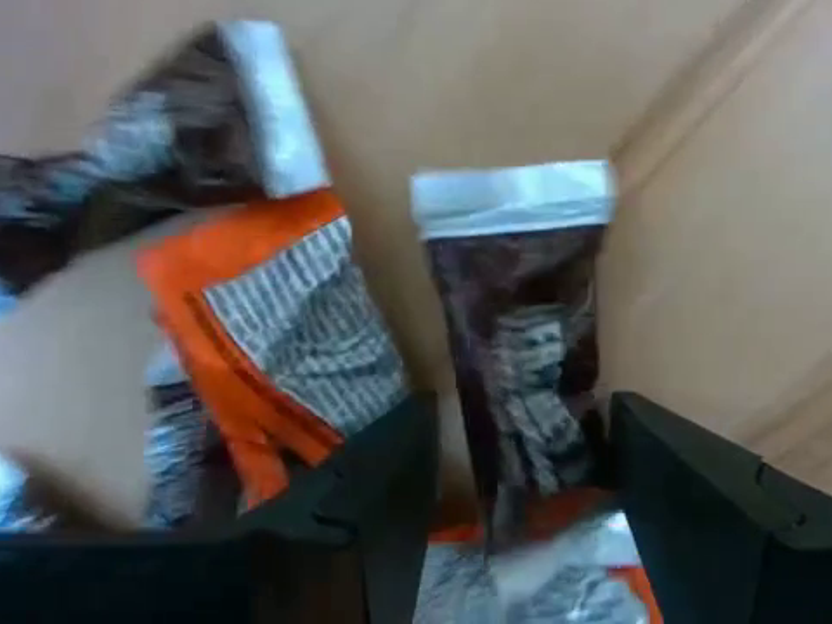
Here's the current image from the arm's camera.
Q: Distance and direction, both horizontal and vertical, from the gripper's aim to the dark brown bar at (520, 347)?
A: Left 0.2 centimeters, then up 1.8 centimeters
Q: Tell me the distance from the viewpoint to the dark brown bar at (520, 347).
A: Around 9.6 centimeters
